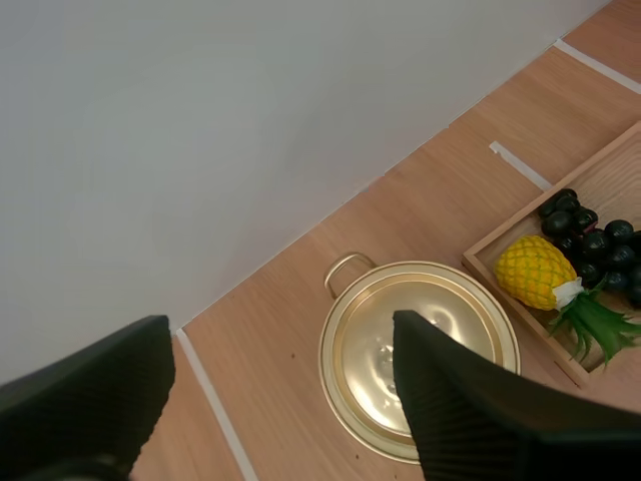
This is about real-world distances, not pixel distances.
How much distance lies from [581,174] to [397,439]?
1.088 ft

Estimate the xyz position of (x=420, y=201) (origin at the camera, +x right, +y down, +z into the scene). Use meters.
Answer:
(0.111, -0.045, 0.469)

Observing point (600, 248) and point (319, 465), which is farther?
point (319, 465)

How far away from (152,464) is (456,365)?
1.556ft

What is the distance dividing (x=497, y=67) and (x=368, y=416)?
1.361 ft

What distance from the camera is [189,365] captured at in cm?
46.5

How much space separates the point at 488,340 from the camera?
33.1 centimetres

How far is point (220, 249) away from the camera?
0.413m

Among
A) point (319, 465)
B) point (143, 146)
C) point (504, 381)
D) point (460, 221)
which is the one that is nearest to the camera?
point (504, 381)

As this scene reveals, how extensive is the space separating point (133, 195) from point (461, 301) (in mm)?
287

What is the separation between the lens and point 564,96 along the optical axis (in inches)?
18.57

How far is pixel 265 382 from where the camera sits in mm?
434

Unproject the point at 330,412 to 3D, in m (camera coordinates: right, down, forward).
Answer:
(0.003, 0.180, 0.404)

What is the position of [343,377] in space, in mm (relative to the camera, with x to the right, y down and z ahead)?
(14, 124, 351)

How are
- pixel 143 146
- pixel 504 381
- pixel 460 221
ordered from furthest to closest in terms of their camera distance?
pixel 460 221
pixel 143 146
pixel 504 381

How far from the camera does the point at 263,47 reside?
0.265m

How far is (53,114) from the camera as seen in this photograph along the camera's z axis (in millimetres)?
222

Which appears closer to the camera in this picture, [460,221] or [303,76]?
[303,76]

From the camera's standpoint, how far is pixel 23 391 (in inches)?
2.75

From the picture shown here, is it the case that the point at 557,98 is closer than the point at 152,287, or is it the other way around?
the point at 152,287

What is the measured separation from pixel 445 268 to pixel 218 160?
22.0cm

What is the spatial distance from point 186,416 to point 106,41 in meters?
0.390

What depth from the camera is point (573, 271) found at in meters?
0.348
